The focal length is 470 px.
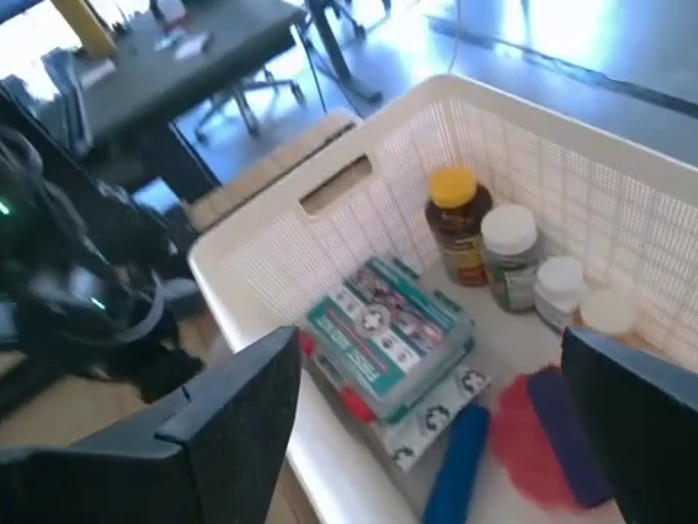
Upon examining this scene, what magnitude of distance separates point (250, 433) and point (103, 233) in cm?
62.7

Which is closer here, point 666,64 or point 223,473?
point 223,473

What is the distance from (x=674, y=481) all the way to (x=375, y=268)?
427 millimetres

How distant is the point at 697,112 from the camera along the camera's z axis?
1.696 m

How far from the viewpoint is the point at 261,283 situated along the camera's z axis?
0.471 meters

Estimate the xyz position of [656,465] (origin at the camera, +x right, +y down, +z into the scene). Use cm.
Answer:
(4.9, 3.2, 7.1)

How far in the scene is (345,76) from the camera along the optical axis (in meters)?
2.928

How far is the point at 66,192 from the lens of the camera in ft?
1.948

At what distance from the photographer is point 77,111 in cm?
103.7

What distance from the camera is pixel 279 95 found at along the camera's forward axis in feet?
9.973

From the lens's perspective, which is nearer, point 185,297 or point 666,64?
point 185,297

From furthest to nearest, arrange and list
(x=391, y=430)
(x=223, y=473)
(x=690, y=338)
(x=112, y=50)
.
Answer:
(x=112, y=50), (x=391, y=430), (x=690, y=338), (x=223, y=473)

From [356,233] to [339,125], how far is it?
42.4cm

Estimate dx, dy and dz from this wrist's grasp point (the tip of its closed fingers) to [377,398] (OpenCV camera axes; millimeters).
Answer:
(4, 97, 295)

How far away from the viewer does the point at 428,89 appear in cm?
45.2

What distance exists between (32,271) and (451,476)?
37.1cm

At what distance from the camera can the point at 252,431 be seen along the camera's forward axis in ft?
0.264

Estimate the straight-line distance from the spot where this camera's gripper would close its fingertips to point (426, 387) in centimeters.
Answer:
33.1

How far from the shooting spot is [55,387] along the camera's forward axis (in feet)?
2.362

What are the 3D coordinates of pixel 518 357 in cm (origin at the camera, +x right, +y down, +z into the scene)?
(17.1, 9.6, 46.4)

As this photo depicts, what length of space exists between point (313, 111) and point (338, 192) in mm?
2418

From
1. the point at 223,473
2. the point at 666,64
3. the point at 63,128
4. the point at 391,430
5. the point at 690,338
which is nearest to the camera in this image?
the point at 223,473

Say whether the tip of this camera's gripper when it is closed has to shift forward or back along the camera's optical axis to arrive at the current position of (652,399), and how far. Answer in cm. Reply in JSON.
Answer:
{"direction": "back", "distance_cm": 3.7}

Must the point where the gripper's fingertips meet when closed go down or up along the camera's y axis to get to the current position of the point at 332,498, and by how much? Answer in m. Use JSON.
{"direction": "down", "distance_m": 0.109}

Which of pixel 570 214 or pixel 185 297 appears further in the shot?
pixel 185 297

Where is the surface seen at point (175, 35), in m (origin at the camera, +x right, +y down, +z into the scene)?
(-0.389, -0.511, 1.104)

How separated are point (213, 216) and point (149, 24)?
70.6cm
